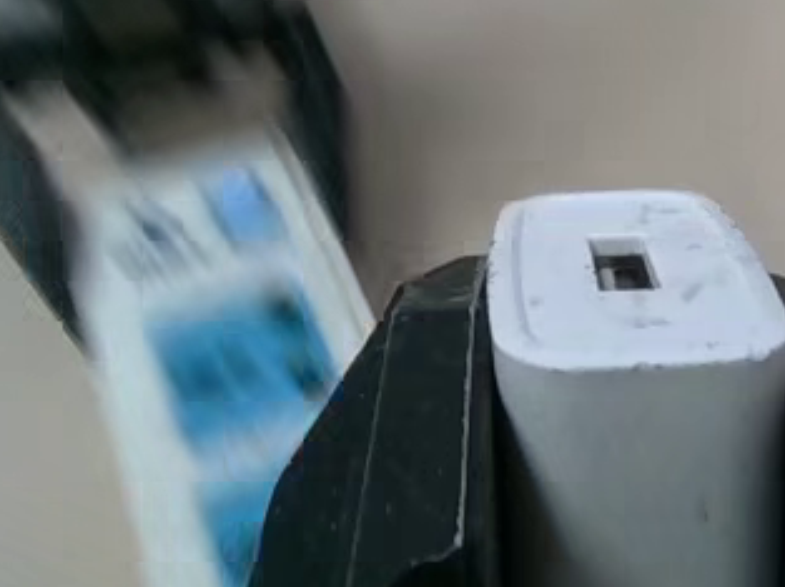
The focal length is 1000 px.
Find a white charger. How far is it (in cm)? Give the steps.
Pixel: (638, 402)
Endpoints: (512, 479), (781, 479)
Span in the image = 781 - 512 = 269 px
Physical span: about 2.0 cm
Distance = focal length * physical span / span in the image = 1000 * 2.0 / 269 = 7.4 cm
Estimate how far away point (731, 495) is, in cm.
7.2
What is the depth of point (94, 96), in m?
0.25
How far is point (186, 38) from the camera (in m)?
0.25
